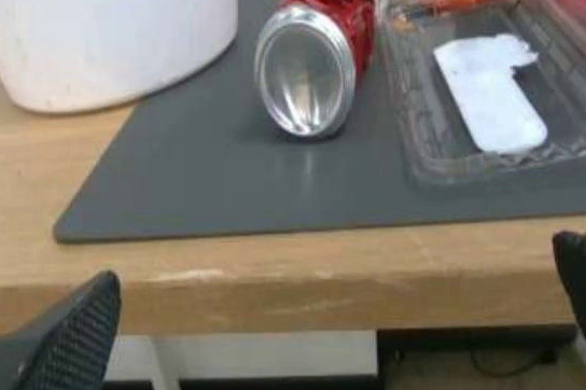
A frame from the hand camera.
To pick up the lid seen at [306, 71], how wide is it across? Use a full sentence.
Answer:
Edge to edge, the lid seen at [306, 71] spans 0.055 m.
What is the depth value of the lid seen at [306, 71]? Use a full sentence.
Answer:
The distance from the camera to the lid seen at [306, 71] comes out to 0.279 m.
